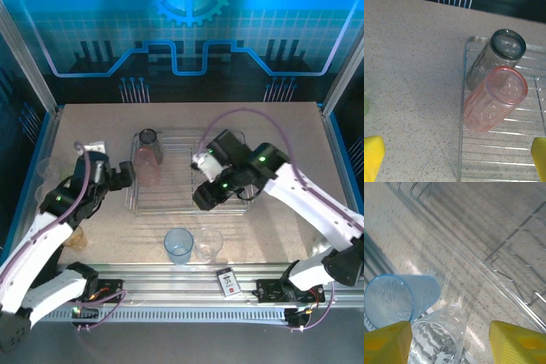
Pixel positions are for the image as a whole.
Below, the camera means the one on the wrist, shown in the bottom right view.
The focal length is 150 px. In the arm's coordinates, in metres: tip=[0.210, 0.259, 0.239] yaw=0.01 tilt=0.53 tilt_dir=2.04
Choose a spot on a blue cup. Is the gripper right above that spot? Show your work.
Blue cup: pixel (398, 297)
Where the gripper would land: (478, 288)
Gap right in the image ≈ -0.145 m
Gap up in the image ≈ -0.012 m
Image right, in the arm's axes = (cos(yaw), sin(yaw)) = (cos(0.01), sin(0.01)) = (1.000, 0.010)
Image up, in the arm's axes = (-sin(yaw), cos(yaw)) = (-0.010, 1.000)
Move = gap right × image right + gap up × image up = -0.145 × (1.000, 0.010) + (-0.012) × (-0.010, 1.000) = (-0.145, -0.013) m
Goal = tip + move = (0.210, 0.259) + (-0.145, -0.013) = (0.065, 0.246) m
Length of the move = √((-0.145)² + (-0.013)²) = 0.146 m
Lined up (within 0.02 m)? 0.146 ≥ 0.02, so no
